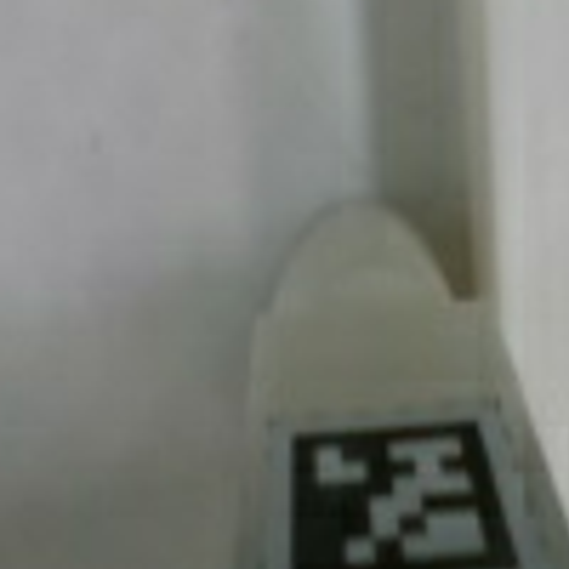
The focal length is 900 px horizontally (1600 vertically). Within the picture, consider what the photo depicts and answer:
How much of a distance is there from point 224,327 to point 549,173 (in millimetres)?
55

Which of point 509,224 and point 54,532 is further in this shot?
point 54,532

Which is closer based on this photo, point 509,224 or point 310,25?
point 509,224

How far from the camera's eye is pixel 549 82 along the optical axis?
114mm

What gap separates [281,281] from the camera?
0.143m

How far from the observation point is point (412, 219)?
142 mm

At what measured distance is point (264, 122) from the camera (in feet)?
0.464

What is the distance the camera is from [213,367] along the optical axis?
0.482 ft

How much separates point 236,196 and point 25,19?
0.034 meters

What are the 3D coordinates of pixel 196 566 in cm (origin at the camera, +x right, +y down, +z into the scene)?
(-1.5, 2.7, 15.1)

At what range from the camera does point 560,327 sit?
0.119 meters

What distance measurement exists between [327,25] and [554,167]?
0.129 ft

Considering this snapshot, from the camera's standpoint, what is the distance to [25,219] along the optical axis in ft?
0.474

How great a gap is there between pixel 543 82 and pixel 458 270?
0.031 m

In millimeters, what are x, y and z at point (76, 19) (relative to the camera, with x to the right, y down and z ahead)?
(-31, -22, 140)

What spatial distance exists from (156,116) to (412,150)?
0.040 m

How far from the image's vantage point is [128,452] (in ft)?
0.490

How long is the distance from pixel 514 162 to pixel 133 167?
0.060 metres

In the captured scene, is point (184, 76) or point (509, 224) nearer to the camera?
point (509, 224)

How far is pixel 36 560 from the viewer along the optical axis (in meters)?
0.152

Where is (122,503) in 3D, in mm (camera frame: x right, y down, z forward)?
(-27, 21, 151)
